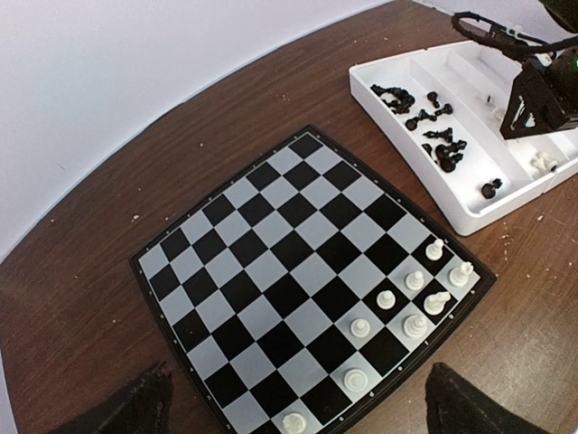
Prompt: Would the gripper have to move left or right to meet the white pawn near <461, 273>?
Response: right

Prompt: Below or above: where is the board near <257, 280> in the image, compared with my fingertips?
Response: above

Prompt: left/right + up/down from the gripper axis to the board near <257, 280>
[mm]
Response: 40 millimeters left / 77 millimeters down

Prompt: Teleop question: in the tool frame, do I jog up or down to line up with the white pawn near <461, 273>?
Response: down

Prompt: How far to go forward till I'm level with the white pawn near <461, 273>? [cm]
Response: 14.1 centimeters

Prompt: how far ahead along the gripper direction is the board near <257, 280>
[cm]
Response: 17.4 centimeters

